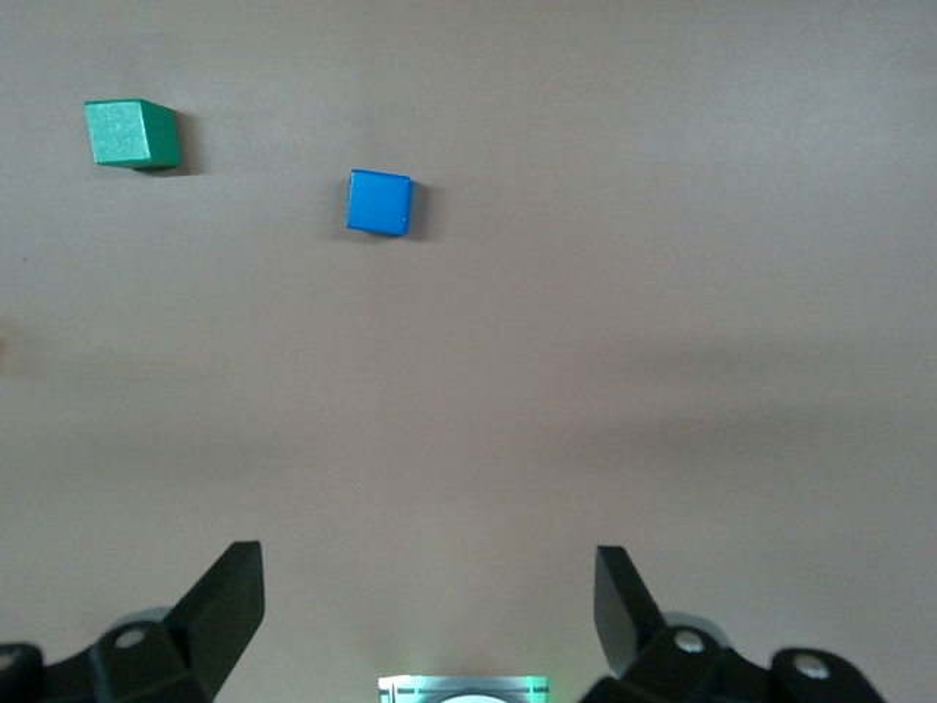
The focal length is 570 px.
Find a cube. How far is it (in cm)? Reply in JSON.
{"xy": [132, 132], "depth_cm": 46.9}
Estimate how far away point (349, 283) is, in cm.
54.7
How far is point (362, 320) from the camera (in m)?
0.56
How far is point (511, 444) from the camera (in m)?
0.58
